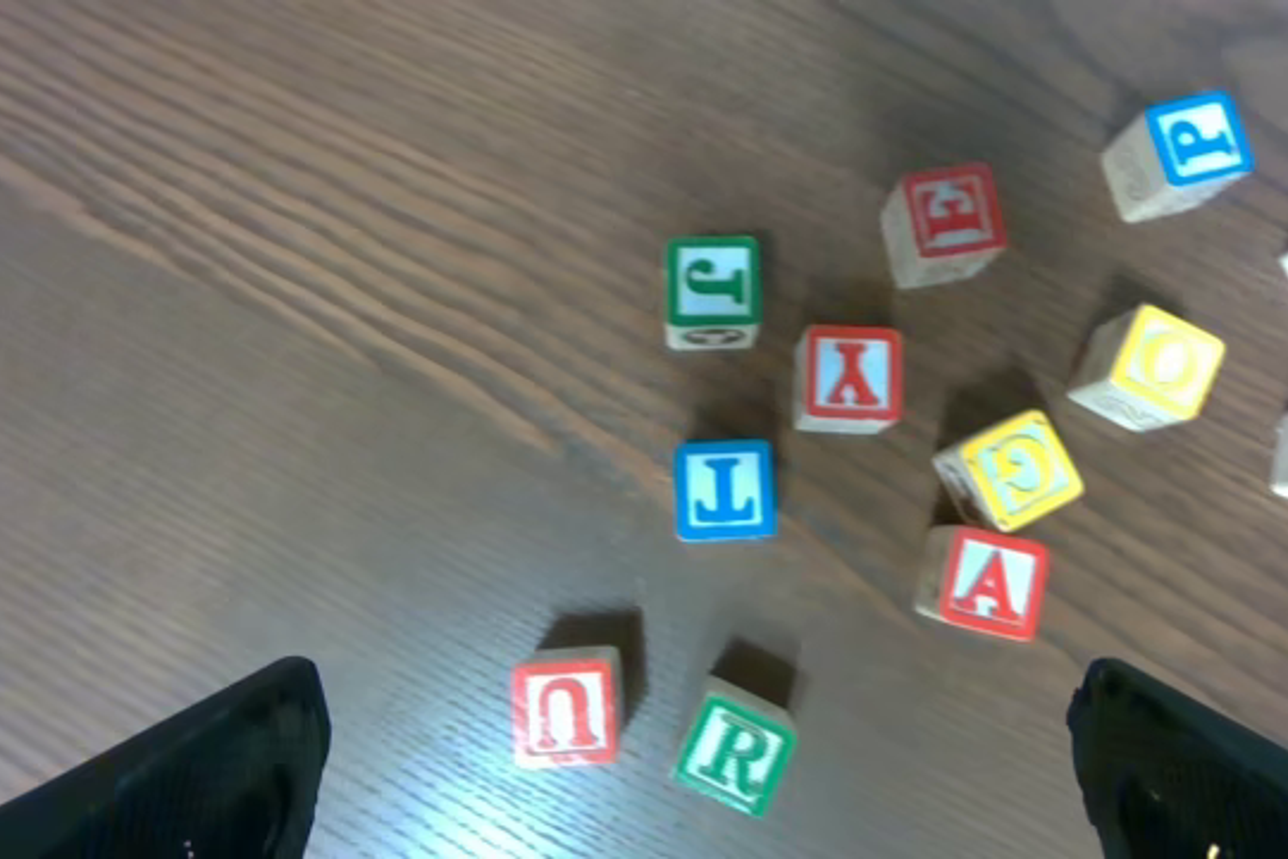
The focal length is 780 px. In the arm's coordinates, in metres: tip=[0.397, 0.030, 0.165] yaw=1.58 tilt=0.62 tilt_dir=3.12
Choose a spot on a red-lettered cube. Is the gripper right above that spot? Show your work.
Red-lettered cube: pixel (847, 359)
Where the gripper would land: (676, 609)
Error right in the picture ~ 0.053 m
Error up in the picture ~ 0.081 m
Picture right, in the arm's axes = (cos(yaw), sin(yaw)) = (cos(1.58), sin(1.58)) = (-0.009, 1.000)
Picture up, in the arm's axes = (-sin(yaw), cos(yaw)) = (-1.000, -0.009)
Move = error right * picture right + error up * picture up = 0.053 * (-0.009, 1.000) + 0.081 * (-1.000, -0.009) = (-0.081, 0.052) m
Target = tip + move = (0.397, 0.030) + (-0.081, 0.052) = (0.316, 0.082) m
Length of the move = sqrt((-0.081)**2 + 0.052**2) = 0.096 m
Lined up (within 0.02 m)? 0.096 >= 0.02, so no
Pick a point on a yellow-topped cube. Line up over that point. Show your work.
Yellow-topped cube: pixel (1146, 378)
Where the gripper would land: (676, 609)
Error right in the picture ~ 0.148 m
Error up in the picture ~ 0.076 m
Picture right, in the arm's axes = (cos(yaw), sin(yaw)) = (cos(1.58), sin(1.58)) = (-0.009, 1.000)
Picture up, in the arm's axes = (-sin(yaw), cos(yaw)) = (-1.000, -0.009)
Move = error right * picture right + error up * picture up = 0.148 * (-0.009, 1.000) + 0.076 * (-1.000, -0.009) = (-0.077, 0.147) m
Target = tip + move = (0.397, 0.030) + (-0.077, 0.147) = (0.320, 0.177) m
Length of the move = sqrt((-0.077)**2 + 0.147**2) = 0.166 m
Lined up already (within 0.02 m)? 0.166 >= 0.02, so no
